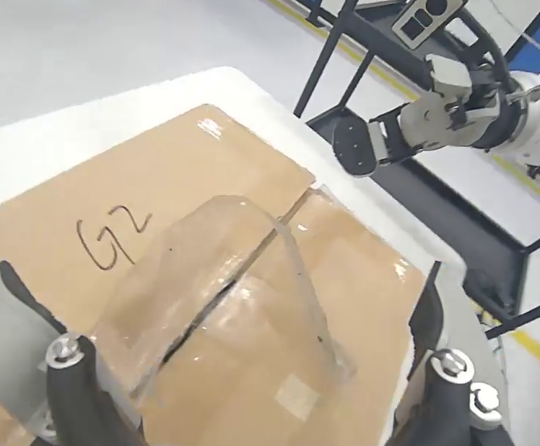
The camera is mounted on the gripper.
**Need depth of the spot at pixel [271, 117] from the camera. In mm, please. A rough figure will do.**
644

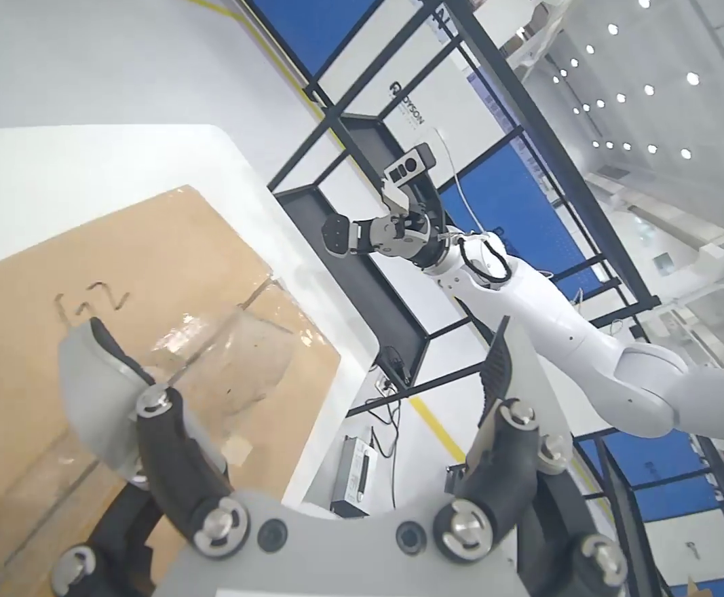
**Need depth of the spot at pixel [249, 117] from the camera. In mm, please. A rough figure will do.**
2004

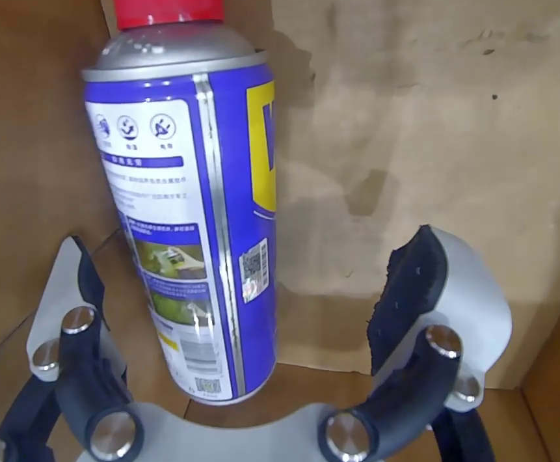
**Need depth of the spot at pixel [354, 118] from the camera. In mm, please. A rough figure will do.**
131

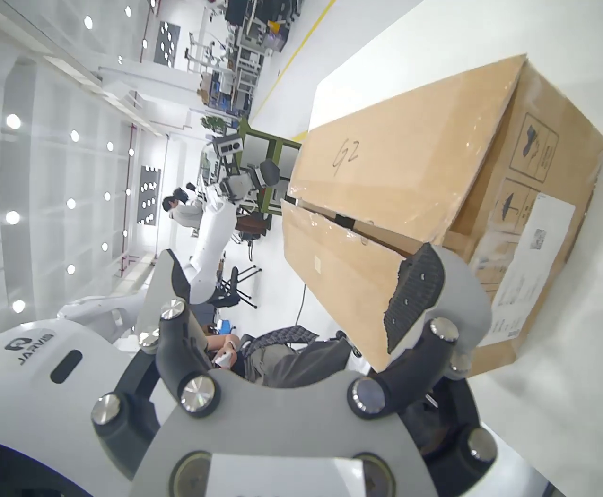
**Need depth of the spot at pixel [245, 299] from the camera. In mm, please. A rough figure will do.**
3489

